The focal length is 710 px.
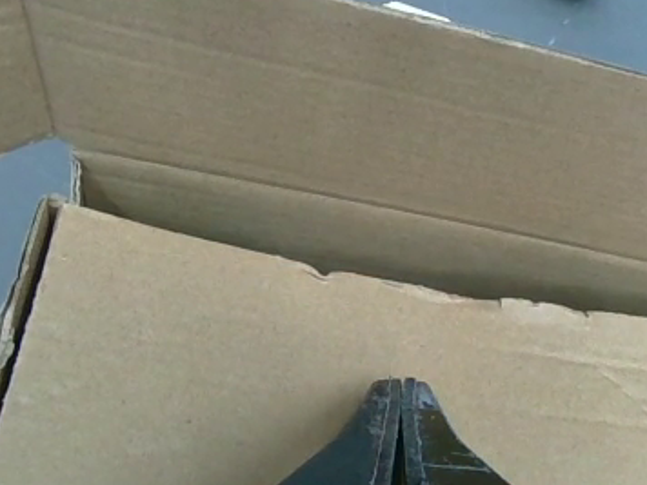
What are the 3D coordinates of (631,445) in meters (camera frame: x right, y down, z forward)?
(0.069, 0.045, 0.150)

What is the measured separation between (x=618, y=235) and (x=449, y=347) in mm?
52

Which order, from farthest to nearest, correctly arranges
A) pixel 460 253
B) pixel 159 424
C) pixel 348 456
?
pixel 460 253 → pixel 159 424 → pixel 348 456

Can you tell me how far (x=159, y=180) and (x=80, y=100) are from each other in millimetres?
24

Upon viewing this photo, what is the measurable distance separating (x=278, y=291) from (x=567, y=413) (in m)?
0.069

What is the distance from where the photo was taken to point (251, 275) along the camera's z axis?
0.505 ft

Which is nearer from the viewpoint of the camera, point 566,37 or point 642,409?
point 642,409

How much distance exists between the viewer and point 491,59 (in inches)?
5.29

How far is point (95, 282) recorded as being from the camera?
14.7cm

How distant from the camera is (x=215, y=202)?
171mm

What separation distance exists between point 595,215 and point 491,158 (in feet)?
0.102

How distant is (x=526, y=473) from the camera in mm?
142

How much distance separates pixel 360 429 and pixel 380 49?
0.230 feet

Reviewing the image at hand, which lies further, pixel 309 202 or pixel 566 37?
pixel 566 37

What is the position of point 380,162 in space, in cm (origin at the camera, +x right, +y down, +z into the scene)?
(1.3, -1.7, 15.6)

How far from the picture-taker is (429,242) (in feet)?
0.570

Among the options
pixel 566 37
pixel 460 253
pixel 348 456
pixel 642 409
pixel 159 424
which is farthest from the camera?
pixel 566 37

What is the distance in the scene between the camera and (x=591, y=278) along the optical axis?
0.179 meters

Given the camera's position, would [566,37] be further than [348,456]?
Yes

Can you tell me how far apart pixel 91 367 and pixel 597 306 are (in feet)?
0.419

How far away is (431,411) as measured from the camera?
0.398ft

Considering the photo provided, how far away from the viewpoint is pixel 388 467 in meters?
0.097

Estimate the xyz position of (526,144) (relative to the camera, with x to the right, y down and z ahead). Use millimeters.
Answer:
(43, -21, 149)
